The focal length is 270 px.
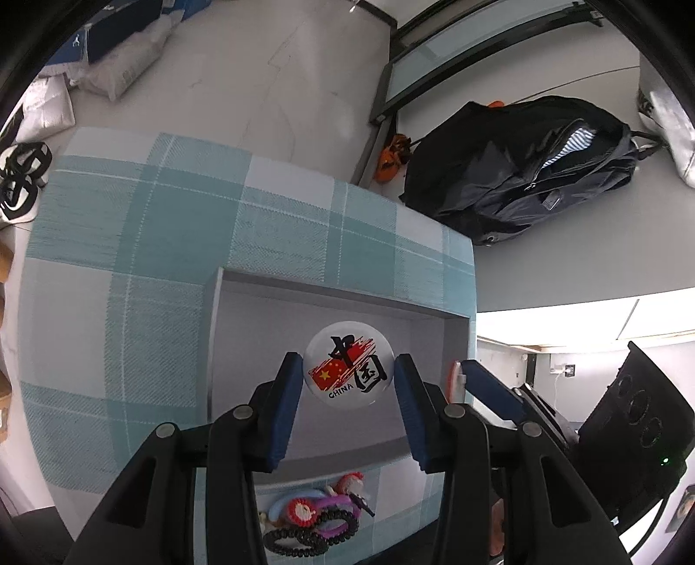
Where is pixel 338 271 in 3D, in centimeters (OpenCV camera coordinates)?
(-0.7, -1.9, 20.3)

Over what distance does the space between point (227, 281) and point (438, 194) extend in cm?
41.3

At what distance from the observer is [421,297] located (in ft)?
0.842

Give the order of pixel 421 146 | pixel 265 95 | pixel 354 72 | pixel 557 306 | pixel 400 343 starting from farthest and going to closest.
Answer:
pixel 354 72 > pixel 265 95 > pixel 421 146 > pixel 557 306 > pixel 400 343

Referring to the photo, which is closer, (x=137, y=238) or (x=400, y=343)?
(x=137, y=238)

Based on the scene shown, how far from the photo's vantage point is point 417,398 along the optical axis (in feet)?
0.282

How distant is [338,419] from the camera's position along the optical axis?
188 millimetres

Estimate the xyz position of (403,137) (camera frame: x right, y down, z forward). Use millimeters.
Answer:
(176, -495, 720)

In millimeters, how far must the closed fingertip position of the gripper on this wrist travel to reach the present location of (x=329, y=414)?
76

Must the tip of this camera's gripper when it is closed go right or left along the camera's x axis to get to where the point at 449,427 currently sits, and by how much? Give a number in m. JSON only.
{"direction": "right", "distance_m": 0.031}

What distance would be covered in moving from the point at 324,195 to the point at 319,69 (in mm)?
993

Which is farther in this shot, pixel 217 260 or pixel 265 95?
pixel 265 95

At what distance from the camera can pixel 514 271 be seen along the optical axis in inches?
16.99

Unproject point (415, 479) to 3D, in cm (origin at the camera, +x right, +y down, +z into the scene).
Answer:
(7.4, 20.0, 23.6)

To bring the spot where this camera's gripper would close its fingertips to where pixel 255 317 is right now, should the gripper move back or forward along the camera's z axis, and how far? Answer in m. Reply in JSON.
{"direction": "forward", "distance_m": 0.029}

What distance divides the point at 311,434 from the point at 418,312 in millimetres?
119

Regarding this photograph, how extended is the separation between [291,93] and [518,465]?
990mm

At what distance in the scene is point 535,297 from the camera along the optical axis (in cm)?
38.9

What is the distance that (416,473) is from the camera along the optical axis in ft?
0.782

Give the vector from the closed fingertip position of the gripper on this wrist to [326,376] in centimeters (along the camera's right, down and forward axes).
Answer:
(-0.9, 0.1, -1.3)

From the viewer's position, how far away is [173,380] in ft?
0.419

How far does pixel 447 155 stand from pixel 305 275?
40.0 cm

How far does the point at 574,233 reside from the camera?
0.332m

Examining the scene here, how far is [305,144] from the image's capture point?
0.704 meters

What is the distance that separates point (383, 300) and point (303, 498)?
6.07 inches

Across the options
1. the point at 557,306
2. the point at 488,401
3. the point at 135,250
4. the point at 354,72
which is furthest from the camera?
the point at 354,72
